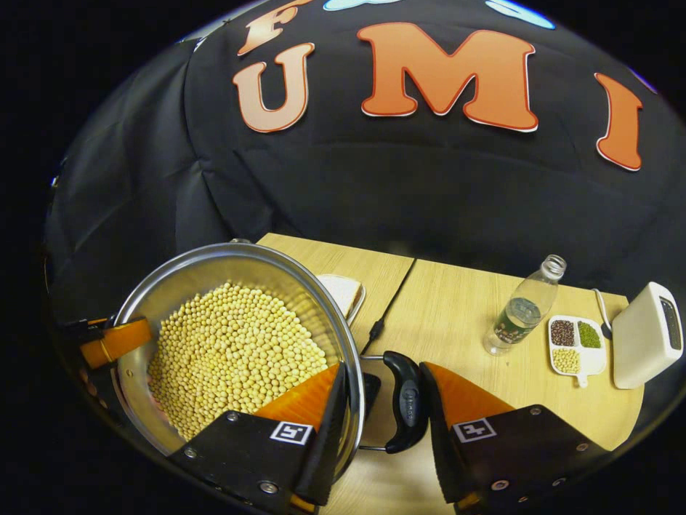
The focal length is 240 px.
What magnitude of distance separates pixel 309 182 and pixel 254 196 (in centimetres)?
24.9

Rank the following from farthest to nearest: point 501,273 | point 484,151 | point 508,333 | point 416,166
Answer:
point 501,273 > point 416,166 > point 484,151 > point 508,333

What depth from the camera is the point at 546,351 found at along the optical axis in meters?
0.266

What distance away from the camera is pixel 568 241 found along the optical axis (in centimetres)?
36.1

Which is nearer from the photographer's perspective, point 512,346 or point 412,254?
point 512,346

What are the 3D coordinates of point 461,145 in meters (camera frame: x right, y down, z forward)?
(0.230, -0.264, 0.378)

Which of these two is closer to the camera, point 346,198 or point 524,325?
point 524,325

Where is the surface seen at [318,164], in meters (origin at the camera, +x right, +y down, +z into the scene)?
(-0.070, -0.272, 0.560)

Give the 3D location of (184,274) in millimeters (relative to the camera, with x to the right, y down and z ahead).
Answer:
(-181, 20, 217)

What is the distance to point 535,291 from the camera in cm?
20.7

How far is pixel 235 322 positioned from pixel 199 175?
28.40 inches

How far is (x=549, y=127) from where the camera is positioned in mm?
242

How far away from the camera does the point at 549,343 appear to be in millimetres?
277

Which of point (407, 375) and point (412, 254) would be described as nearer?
point (407, 375)

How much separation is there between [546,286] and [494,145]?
1.112ft

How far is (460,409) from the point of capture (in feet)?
0.235

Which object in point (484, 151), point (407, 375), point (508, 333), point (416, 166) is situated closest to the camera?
point (407, 375)

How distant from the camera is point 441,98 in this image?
31.9cm

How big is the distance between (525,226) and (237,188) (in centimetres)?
87.3

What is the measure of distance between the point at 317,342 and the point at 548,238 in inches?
22.34

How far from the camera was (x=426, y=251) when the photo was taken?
0.597 m

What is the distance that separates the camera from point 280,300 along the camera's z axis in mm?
231

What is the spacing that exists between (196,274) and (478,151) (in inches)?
20.83
